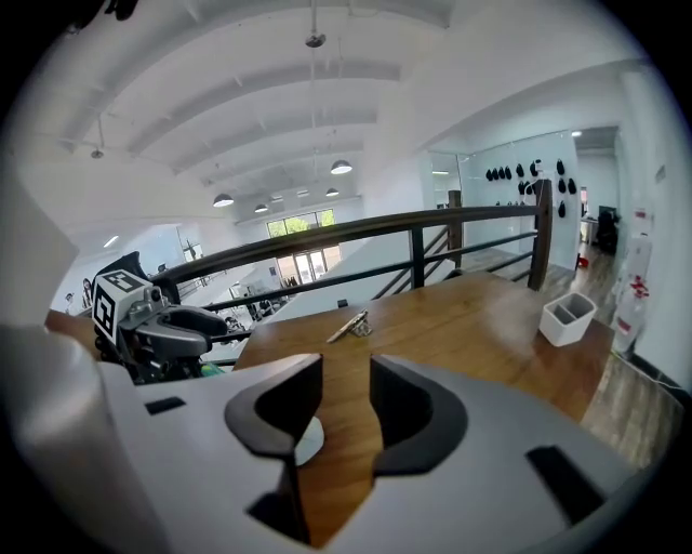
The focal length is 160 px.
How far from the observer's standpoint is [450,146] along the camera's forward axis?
8.774 feet

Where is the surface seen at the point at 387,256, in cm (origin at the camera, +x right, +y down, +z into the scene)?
(62.4, -21.1, 232.8)

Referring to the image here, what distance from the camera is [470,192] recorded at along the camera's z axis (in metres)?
3.204

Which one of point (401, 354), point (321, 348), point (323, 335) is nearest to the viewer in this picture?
point (401, 354)

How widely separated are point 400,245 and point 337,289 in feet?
3.747

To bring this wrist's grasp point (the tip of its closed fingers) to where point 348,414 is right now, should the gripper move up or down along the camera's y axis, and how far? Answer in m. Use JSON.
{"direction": "down", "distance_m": 0.197}

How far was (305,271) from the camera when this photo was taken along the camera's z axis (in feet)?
26.600

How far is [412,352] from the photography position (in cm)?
33.3

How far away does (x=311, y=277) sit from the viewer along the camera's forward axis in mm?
8183

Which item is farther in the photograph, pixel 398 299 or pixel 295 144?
pixel 295 144

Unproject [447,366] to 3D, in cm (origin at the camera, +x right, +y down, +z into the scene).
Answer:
(20.9, 19.5, 27.2)

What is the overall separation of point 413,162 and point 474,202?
1.951 m

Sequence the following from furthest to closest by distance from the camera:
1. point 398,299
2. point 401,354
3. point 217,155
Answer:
point 217,155 → point 398,299 → point 401,354

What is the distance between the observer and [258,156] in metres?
3.717

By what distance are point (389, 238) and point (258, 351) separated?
2.205m

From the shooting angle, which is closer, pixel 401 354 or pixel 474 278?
pixel 401 354

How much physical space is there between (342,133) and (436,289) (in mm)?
4926

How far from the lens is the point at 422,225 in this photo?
2.231ft

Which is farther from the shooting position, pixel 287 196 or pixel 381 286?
pixel 287 196

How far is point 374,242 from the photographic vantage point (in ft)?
7.502

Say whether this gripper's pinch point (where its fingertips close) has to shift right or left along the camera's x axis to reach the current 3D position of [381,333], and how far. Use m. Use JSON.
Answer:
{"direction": "right", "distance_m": 0.104}

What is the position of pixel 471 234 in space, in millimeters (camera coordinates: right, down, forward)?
(3218, -940, 3447)

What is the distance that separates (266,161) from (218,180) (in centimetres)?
173.0

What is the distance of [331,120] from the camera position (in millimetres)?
3068

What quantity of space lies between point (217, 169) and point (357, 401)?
5.930 m

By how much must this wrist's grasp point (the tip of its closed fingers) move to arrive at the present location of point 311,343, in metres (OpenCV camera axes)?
(-0.086, 0.149, 0.320)

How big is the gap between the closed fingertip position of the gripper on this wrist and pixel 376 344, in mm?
315
